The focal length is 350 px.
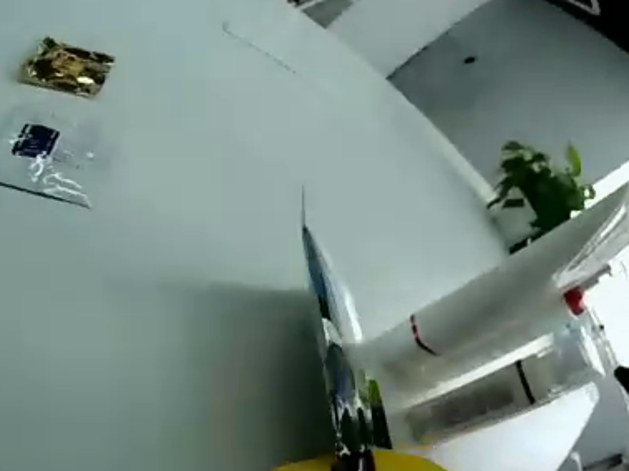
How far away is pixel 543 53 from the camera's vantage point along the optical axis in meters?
2.356

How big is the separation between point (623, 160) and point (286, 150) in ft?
8.726

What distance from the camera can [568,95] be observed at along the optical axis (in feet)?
6.994

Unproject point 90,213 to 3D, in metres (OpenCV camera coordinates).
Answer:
(-0.104, -0.014, 0.140)

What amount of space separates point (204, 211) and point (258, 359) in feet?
0.286

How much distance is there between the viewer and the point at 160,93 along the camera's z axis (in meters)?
0.227

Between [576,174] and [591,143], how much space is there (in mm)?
1733

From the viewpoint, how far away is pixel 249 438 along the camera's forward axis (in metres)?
0.127

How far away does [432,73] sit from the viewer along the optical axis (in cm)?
315.6

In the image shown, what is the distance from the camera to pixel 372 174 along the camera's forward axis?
41.3cm

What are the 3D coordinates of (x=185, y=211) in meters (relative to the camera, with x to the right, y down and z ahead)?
(-0.070, -0.015, 0.181)

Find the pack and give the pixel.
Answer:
[337,390]

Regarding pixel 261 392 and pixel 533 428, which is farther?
pixel 533 428

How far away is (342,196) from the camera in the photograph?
0.320 meters

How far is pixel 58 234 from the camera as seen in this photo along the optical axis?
4.83 inches

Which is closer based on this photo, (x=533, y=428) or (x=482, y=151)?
(x=533, y=428)

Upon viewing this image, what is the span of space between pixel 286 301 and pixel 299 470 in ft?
0.371

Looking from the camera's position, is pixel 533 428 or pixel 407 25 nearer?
pixel 533 428
